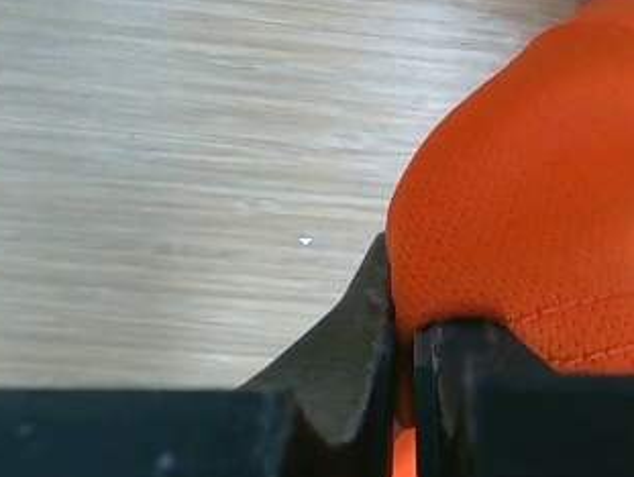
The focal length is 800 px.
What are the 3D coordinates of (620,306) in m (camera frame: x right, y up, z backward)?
(0.046, -0.010, -0.117)

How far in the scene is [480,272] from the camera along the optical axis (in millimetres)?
116

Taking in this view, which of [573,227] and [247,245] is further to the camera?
[247,245]

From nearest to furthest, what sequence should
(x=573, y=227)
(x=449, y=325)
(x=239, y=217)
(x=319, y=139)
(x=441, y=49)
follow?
(x=449, y=325) < (x=573, y=227) < (x=441, y=49) < (x=319, y=139) < (x=239, y=217)

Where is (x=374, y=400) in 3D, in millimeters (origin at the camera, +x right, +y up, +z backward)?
(6, -15, -78)

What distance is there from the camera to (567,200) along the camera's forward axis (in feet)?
0.421

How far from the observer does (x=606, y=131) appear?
0.470 ft

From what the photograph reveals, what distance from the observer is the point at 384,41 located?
0.739 ft

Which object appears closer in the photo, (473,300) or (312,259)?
(473,300)

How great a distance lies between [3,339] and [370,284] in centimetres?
22.9

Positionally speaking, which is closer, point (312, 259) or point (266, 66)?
point (266, 66)

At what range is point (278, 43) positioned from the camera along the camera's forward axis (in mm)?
229

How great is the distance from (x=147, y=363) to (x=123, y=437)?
0.287 metres

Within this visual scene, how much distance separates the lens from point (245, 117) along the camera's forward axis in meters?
0.245

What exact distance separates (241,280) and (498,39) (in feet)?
0.401

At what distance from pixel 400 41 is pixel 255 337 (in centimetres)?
12.8

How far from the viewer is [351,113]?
24.1cm

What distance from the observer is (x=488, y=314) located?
10.2 cm

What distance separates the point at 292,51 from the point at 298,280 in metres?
0.086

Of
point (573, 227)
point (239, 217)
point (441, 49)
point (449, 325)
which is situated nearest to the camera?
point (449, 325)

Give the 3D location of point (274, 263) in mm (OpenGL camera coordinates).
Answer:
(-14, -8, -280)

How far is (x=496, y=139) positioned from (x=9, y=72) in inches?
6.38

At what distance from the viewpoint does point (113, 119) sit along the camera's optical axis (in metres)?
0.249
